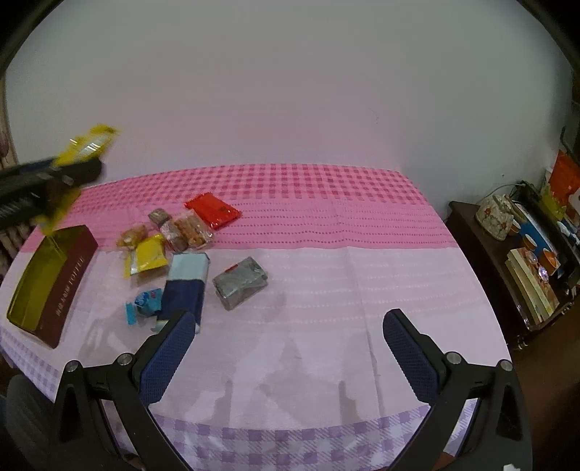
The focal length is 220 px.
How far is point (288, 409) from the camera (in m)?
0.176
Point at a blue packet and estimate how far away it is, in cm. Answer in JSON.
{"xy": [185, 286], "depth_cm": 25.8}
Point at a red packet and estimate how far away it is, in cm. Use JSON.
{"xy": [212, 212], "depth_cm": 37.2}
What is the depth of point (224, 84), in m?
0.386
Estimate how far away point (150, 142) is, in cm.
45.9
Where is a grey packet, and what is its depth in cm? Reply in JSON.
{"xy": [239, 283], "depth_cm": 25.2}
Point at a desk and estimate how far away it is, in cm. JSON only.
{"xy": [326, 297], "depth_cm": 27.1}
